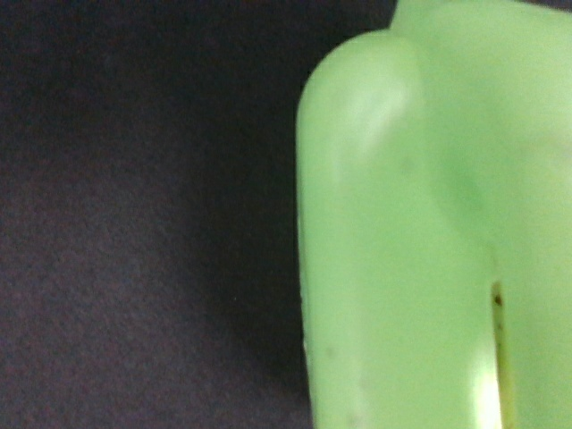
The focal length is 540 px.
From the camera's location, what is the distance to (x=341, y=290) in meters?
0.089

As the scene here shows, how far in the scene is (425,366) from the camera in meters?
0.085

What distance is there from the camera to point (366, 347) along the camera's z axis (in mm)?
87

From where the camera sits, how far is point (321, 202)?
92 millimetres

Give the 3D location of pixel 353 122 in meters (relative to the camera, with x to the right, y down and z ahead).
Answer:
(0.011, -0.015, 0.090)

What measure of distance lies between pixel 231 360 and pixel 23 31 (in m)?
0.123

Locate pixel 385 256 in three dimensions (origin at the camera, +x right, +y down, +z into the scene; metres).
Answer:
(0.016, 0.007, 0.086)

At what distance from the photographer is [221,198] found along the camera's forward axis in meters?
0.172

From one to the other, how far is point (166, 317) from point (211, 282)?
0.018 meters

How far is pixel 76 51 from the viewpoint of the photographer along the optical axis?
173 mm

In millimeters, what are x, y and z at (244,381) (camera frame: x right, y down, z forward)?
(-13, 52, 172)

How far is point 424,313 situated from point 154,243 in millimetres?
108

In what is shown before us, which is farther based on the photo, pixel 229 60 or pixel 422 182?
pixel 229 60

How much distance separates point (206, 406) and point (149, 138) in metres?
0.086

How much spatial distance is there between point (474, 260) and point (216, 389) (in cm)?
11.3

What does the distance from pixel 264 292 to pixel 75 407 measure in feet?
0.229

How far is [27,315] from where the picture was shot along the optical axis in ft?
0.571

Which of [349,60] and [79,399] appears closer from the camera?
[349,60]

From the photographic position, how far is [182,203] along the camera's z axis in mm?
173

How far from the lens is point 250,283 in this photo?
0.564ft

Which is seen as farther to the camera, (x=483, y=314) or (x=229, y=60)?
(x=229, y=60)
